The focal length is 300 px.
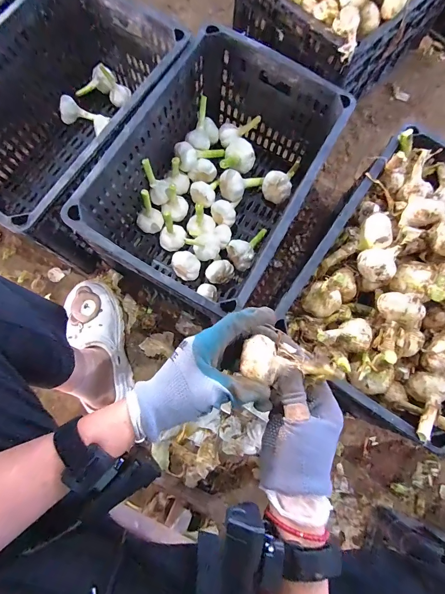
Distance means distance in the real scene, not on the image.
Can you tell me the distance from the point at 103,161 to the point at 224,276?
0.948 feet

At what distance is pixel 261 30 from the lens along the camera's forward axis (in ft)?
2.045

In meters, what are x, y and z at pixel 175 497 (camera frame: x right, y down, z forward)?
(-0.091, 0.391, 0.581)

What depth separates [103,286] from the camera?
613 mm

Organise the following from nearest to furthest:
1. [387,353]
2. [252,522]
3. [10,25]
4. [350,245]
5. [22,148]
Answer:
[252,522]
[387,353]
[350,245]
[10,25]
[22,148]

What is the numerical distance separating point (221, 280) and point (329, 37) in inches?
18.62

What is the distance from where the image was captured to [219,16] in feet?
2.906

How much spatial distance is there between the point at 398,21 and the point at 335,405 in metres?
0.714

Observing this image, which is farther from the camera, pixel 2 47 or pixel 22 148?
pixel 22 148

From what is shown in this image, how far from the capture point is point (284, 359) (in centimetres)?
30.5

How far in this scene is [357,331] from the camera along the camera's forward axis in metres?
0.426

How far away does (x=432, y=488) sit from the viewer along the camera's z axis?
2.012ft

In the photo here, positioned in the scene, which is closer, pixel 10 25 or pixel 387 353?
pixel 387 353

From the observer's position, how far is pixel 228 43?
0.541 metres

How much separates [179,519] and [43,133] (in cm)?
85.1

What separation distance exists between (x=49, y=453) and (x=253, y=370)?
0.620 ft

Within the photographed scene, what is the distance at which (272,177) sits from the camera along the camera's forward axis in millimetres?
629

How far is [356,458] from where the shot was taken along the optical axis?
61.3 cm

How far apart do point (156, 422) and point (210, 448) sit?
15.17 inches

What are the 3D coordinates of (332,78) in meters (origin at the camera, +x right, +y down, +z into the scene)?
(0.217, -0.431, 0.586)

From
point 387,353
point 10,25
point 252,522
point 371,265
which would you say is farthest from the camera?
point 10,25

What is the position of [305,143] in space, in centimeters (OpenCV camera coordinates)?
(17.7, -32.9, 63.5)

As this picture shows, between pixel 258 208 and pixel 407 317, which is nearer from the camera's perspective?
pixel 407 317
